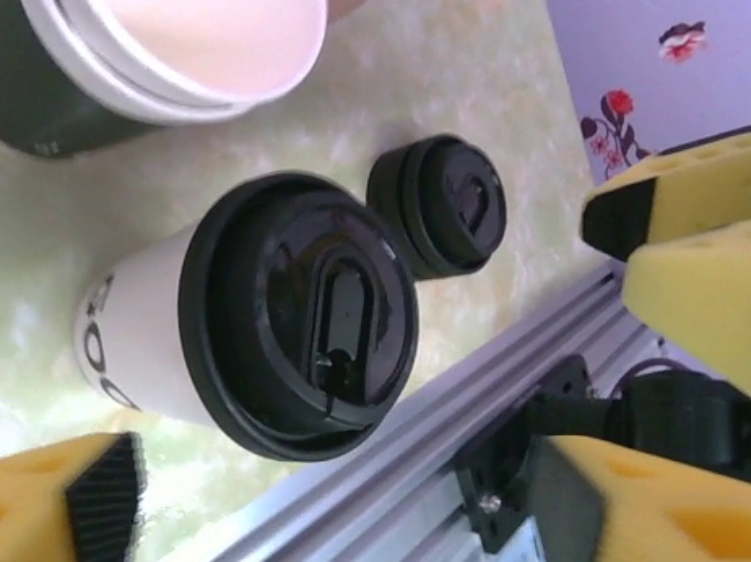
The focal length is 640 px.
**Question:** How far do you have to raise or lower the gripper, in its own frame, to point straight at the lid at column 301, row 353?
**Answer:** 4.2 cm down

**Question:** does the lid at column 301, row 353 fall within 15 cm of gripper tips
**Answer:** yes

